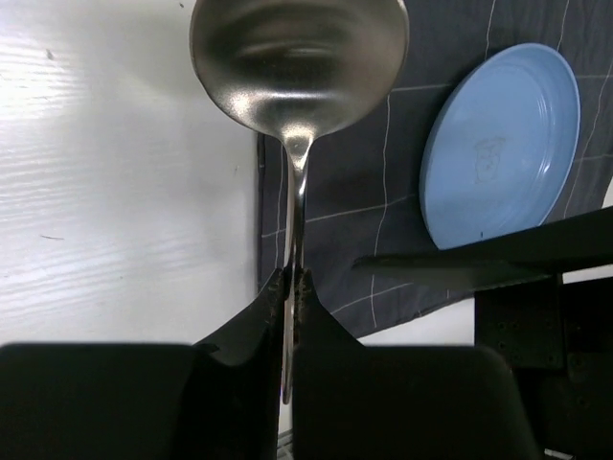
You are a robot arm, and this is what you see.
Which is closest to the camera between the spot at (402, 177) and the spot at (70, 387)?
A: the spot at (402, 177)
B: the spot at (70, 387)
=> B: the spot at (70, 387)
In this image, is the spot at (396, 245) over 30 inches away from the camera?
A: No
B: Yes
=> A: No
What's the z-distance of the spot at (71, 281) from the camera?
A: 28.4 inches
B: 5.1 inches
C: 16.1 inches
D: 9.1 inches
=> D: 9.1 inches
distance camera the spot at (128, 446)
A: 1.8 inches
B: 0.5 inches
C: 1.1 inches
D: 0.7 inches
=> C: 1.1 inches
